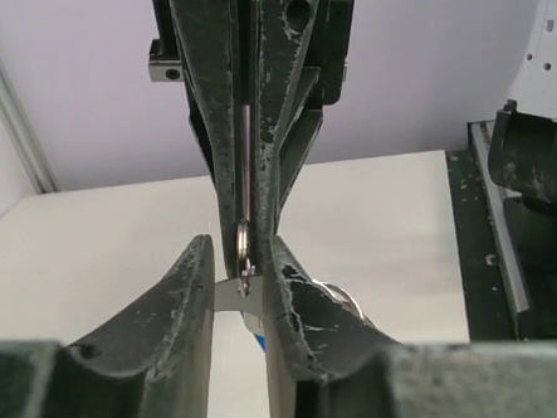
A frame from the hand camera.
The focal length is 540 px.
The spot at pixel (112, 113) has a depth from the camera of 0.87 m.
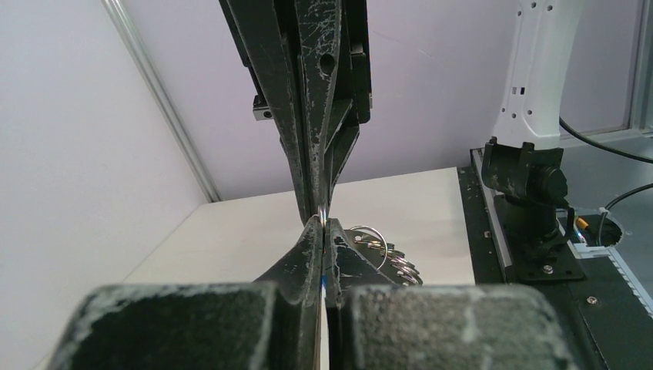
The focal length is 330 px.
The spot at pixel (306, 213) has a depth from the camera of 0.17 m.
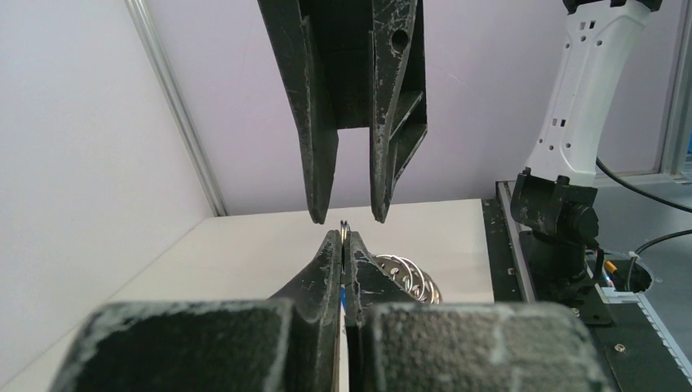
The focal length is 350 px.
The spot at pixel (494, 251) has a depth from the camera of 0.56 m.
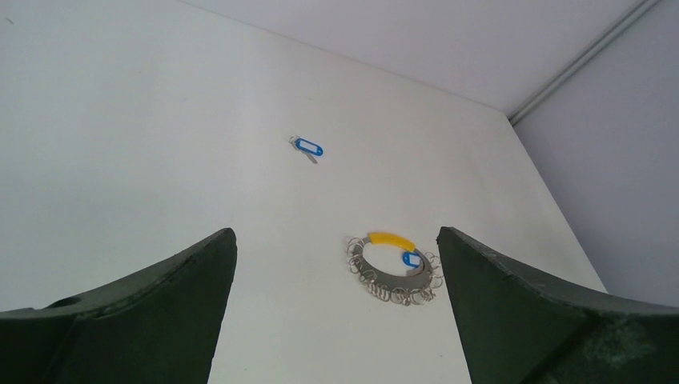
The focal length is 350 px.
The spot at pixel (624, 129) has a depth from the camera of 0.80 m.
